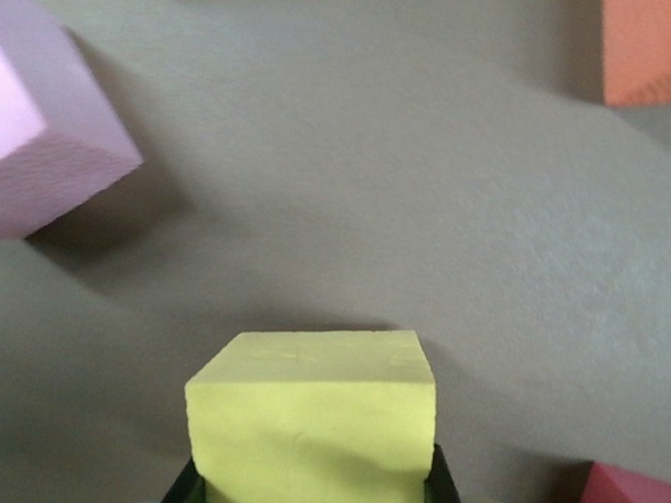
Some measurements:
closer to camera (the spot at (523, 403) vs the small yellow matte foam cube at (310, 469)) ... The small yellow matte foam cube at (310, 469).
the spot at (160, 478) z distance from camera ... 8 inches.
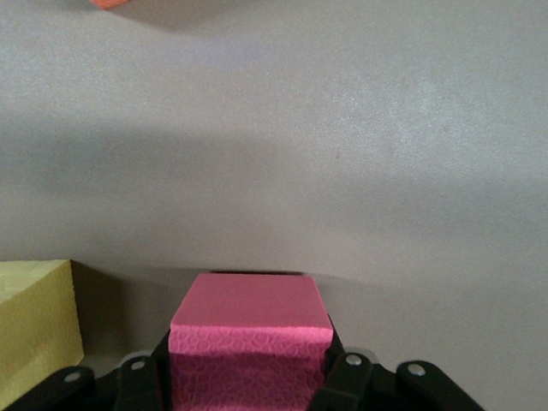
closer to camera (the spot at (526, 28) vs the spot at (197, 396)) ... The spot at (197, 396).
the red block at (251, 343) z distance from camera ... 5 inches.
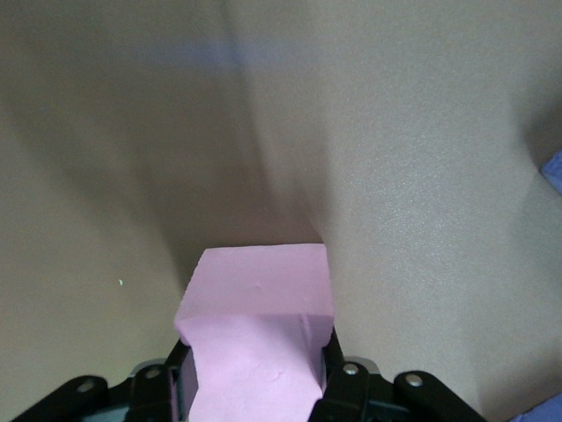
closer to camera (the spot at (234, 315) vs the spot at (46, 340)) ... The spot at (234, 315).
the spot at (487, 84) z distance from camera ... 6 inches.
